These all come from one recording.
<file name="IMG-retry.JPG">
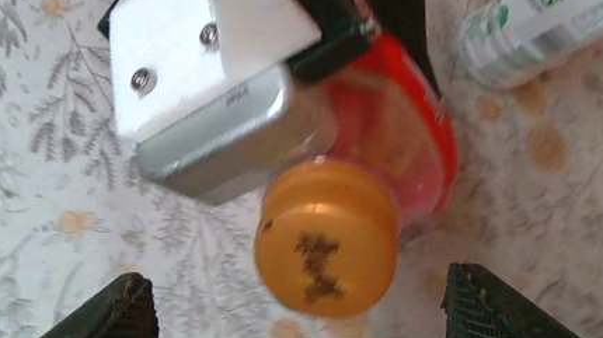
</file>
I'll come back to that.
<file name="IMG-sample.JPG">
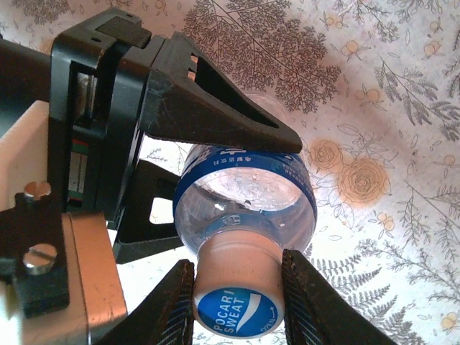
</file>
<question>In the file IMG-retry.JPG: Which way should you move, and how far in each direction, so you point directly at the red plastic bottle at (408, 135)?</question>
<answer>right by 2.9 centimeters; up by 0.2 centimeters</answer>
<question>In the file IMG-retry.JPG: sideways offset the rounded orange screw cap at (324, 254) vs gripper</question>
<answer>right by 0.5 centimeters</answer>
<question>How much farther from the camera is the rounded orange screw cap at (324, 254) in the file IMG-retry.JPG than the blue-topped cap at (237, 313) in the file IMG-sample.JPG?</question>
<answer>2.1 centimeters</answer>
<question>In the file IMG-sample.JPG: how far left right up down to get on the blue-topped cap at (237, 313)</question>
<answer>right by 0.0 centimeters; down by 0.8 centimeters</answer>
